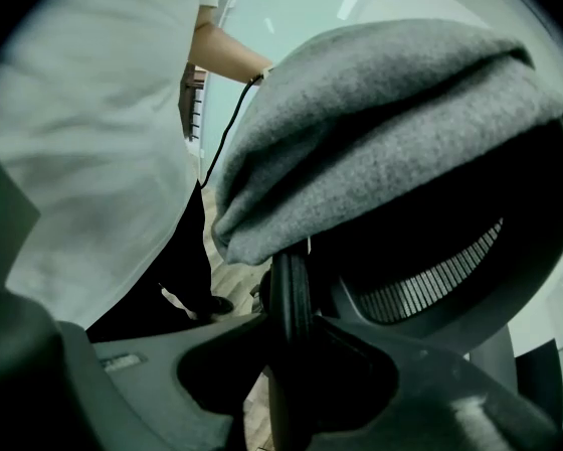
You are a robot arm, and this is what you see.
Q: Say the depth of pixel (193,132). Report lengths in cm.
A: 215.2
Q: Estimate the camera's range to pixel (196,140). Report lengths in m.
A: 2.222
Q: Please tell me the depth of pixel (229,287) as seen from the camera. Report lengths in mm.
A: 1068
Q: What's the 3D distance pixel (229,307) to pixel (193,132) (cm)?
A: 268.2
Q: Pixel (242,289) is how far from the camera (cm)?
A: 108.4
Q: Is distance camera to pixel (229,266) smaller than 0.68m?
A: No
